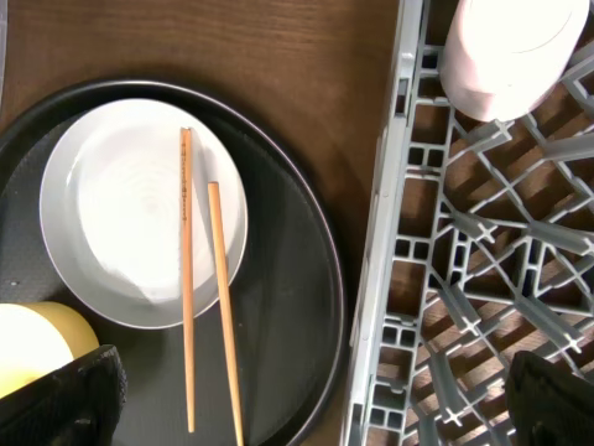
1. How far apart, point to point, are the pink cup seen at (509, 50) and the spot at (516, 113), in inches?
Around 2.4 inches
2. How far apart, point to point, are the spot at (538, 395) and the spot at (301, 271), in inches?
Around 9.9 inches
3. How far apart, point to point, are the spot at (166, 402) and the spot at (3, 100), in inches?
Around 12.3 inches
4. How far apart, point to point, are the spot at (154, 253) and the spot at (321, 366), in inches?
Around 6.7 inches
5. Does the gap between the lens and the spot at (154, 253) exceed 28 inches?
No
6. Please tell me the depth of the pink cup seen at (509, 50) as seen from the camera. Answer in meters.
Around 0.187 meters
